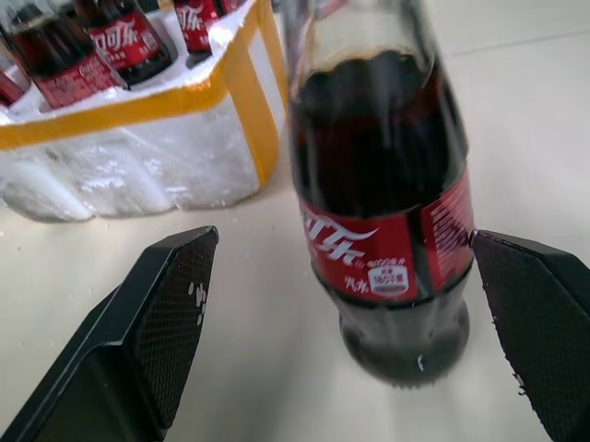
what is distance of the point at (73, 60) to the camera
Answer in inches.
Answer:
Its depth is about 9.4 inches.
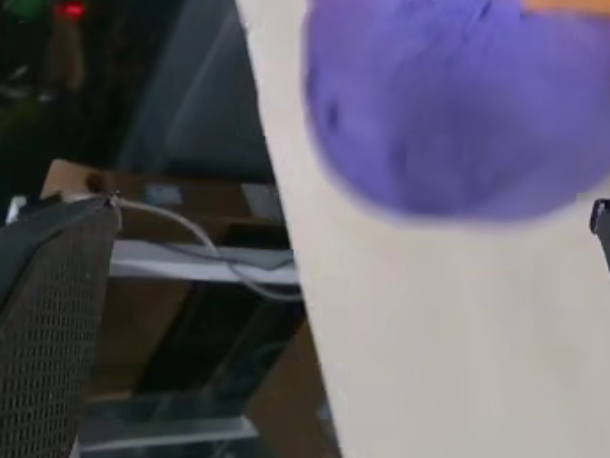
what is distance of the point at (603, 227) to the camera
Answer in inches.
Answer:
Its depth is about 4.0 inches.
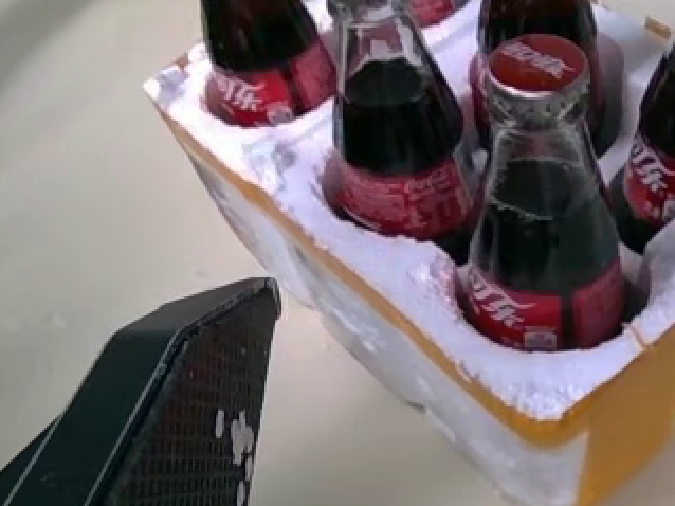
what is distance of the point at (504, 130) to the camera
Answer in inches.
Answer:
Its depth is about 8.7 inches.
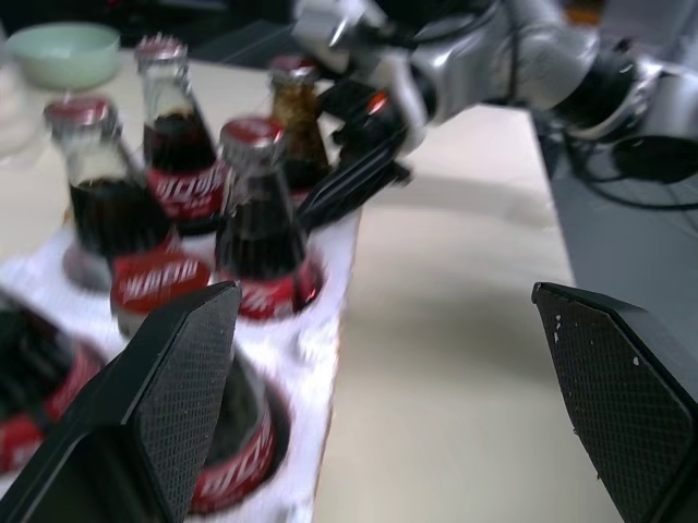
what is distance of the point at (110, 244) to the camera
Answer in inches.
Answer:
Its depth is about 8.4 inches.
